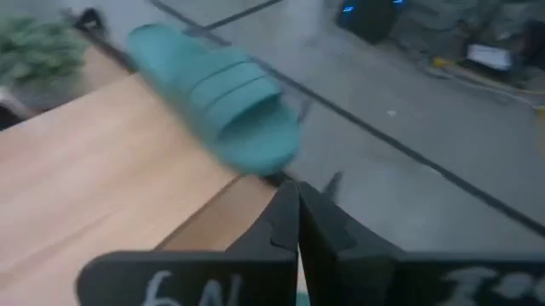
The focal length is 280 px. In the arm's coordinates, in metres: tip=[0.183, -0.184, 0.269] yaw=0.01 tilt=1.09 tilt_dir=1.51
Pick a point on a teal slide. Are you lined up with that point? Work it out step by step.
Teal slide: pixel (223, 97)
Spot straight below the gripper: (259, 296)
Gap right in the picture ≈ -0.046 m
Gap up in the picture ≈ 0.156 m
Picture right, in the arm's axes = (cos(yaw), sin(yaw)) = (cos(0.01), sin(0.01)) = (1.000, 0.010)
Picture up, in the arm's axes = (-sin(yaw), cos(yaw)) = (-0.010, 1.000)
Move = gap right * picture right + gap up * picture up = -0.046 * (1.000, 0.010) + 0.156 * (-0.010, 1.000) = (-0.048, 0.156) m
Goal = tip + move = (0.183, -0.184) + (-0.048, 0.156) = (0.135, -0.028) m
Length of the move = sqrt((-0.048)^2 + 0.156^2) = 0.163 m
Lined up (within 0.02 m)? 0.163 >= 0.02, so no
